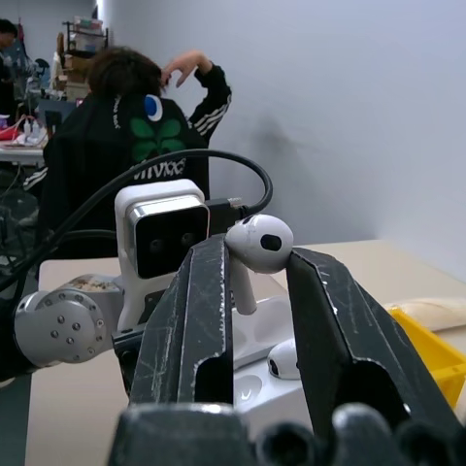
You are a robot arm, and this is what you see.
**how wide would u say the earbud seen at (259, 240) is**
1.7 cm

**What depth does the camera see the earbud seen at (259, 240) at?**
9.9 cm

